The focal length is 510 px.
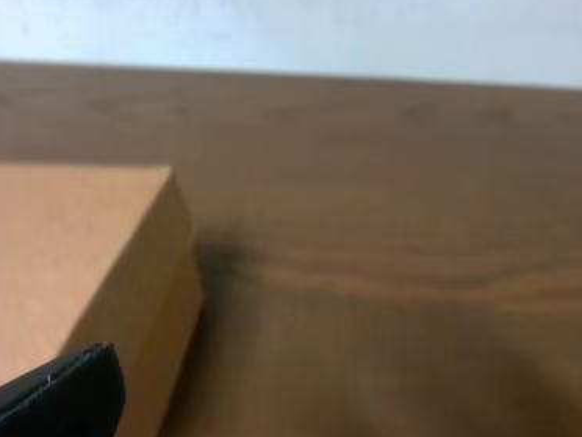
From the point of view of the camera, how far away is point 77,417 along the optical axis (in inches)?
3.46

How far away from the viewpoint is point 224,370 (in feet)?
0.949

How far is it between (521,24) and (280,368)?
43.2cm

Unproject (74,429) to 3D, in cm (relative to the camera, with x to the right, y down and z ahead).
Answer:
(-3.4, 3.4, 8.8)

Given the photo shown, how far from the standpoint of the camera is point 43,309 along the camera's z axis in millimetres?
190

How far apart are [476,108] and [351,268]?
27.4cm

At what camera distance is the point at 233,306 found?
0.325m

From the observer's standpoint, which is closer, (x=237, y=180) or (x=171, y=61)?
(x=237, y=180)

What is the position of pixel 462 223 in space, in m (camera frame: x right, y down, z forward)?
(0.129, 0.004, 0.370)

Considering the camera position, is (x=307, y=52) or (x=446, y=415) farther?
(x=307, y=52)

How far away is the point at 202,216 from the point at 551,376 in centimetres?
26.3

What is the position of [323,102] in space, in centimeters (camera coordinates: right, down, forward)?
(3.5, -12.3, 53.6)

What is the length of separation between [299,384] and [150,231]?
0.113 meters

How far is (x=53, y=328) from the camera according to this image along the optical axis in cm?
18.3

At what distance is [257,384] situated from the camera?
0.918 ft

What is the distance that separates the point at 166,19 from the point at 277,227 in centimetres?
32.3

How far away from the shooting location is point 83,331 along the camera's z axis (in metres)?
0.189

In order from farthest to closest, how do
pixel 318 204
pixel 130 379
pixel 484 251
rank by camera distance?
pixel 318 204 → pixel 484 251 → pixel 130 379

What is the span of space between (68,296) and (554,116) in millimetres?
479

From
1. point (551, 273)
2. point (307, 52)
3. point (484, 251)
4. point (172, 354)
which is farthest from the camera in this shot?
point (307, 52)

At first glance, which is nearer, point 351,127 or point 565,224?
point 565,224

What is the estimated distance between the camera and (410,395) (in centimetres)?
26.5

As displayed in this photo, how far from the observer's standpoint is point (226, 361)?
29.4cm
